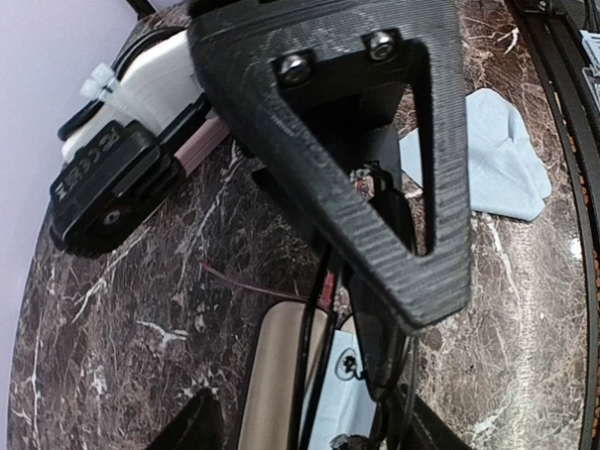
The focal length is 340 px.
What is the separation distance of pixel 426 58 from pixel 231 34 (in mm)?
45

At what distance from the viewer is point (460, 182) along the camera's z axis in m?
0.070

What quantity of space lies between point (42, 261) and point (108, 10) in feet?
1.840

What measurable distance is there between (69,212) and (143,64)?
2.16 inches

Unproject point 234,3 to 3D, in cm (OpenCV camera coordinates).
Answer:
(-1.6, -5.3, 6.9)

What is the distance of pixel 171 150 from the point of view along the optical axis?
117 mm

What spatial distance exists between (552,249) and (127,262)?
0.420 metres

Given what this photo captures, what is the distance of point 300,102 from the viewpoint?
8.0 cm

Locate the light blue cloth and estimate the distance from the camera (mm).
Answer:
(503, 153), 244 mm

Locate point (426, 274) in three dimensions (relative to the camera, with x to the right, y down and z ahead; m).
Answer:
(0.027, 0.010, 0.069)

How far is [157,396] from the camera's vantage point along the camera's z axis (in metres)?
0.281

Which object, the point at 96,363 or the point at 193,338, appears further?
the point at 96,363

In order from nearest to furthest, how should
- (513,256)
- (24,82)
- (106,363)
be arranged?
(513,256), (106,363), (24,82)

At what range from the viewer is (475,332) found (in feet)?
0.721

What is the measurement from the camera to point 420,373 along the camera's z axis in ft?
0.730

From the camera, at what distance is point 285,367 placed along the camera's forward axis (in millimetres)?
225

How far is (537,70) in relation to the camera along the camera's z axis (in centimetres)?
27.4

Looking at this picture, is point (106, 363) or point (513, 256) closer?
point (513, 256)
